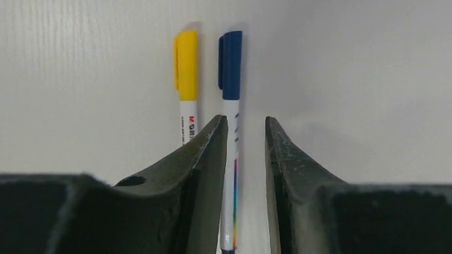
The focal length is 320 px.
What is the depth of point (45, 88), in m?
0.190
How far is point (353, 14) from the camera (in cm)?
20.9
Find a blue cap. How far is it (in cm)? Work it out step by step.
Position in the image: (230, 42)
Endpoints: (229, 99), (230, 32)
Size in pixels = √((230 − 229)² + (99 − 32)²) = 67 px
Actual size ≈ 4.1 cm
Depth = focal length × actual size ÷ size in pixels = 320 × 4.1 ÷ 67 = 19.6 cm
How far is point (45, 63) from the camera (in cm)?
18.9
